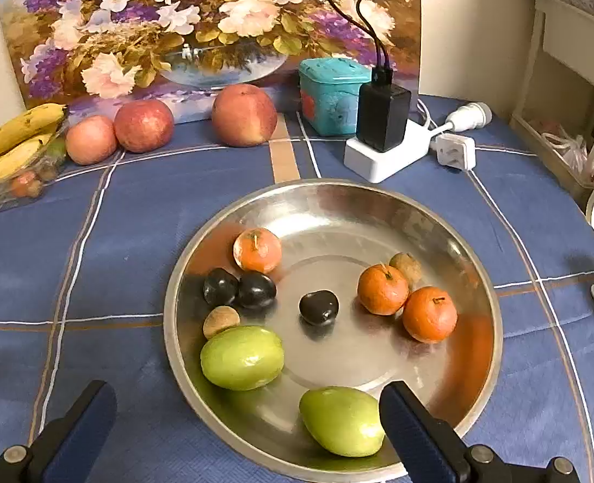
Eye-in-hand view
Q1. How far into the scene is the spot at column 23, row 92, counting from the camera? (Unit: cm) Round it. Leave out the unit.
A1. 34

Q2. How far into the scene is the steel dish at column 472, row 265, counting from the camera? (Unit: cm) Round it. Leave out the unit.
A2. 23

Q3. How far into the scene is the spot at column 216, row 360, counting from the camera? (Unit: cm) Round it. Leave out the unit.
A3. 18

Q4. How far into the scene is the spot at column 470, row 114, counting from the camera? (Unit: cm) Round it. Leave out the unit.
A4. 43

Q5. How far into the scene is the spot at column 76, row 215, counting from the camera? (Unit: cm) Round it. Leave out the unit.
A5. 31

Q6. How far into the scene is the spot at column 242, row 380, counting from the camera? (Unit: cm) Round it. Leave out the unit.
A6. 17

